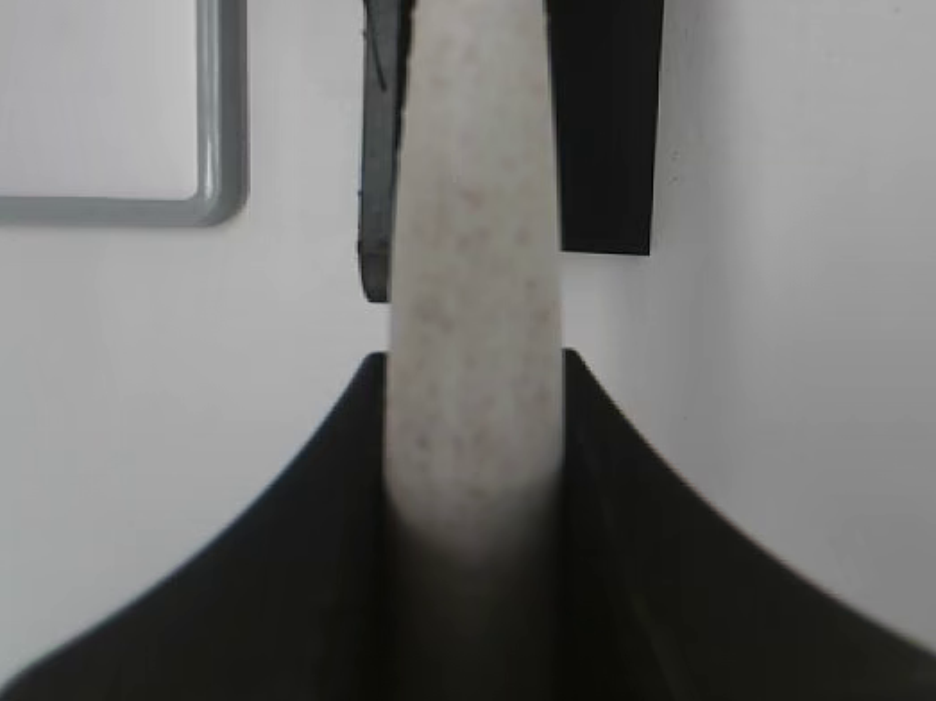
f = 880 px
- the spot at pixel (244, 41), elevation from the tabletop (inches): 0.0
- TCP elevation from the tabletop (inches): 4.9
